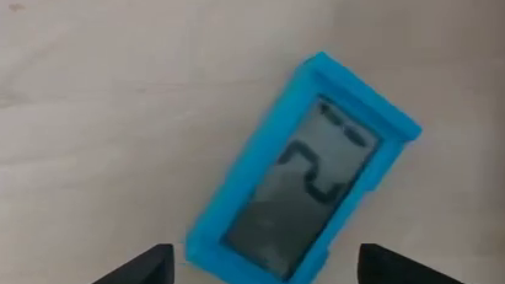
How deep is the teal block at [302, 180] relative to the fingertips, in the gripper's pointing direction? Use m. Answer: 0.011 m
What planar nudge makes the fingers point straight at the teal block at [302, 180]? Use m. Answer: 0.010 m to the right / 0.019 m up
